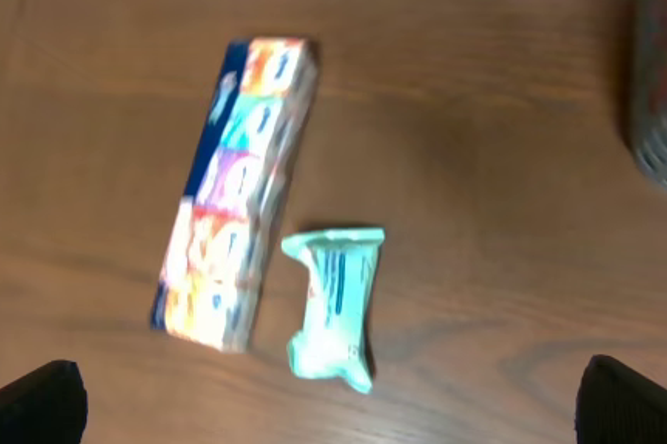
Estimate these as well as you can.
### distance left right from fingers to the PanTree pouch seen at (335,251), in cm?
right 2.6cm

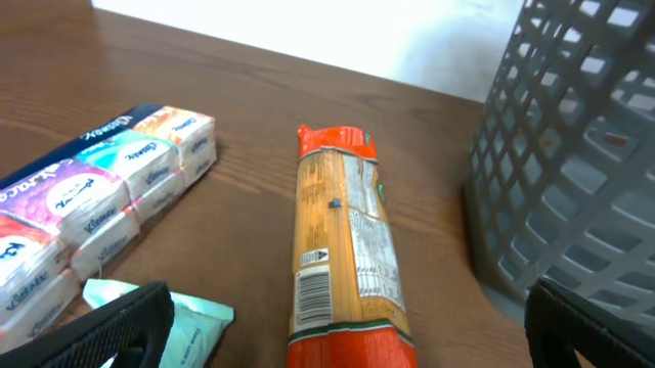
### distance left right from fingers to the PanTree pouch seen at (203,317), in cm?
left 7.9cm

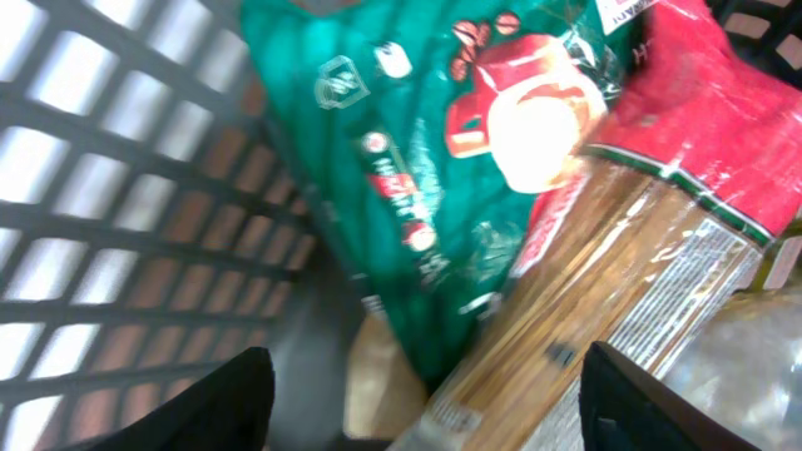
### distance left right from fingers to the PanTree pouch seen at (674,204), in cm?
right 10.4cm

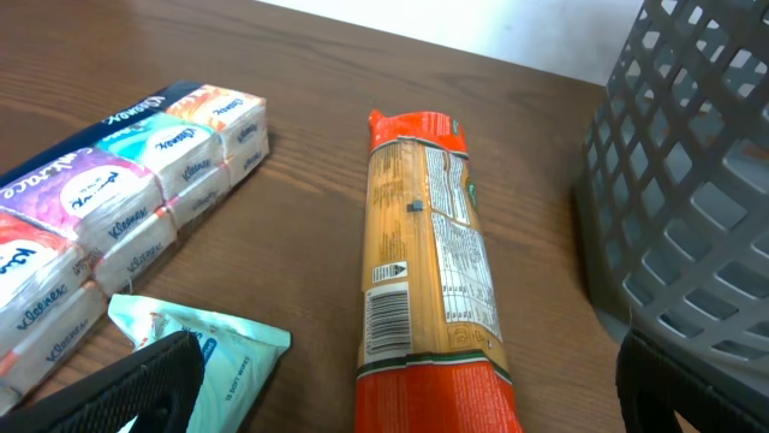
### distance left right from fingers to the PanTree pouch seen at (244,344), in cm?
left 7.0cm

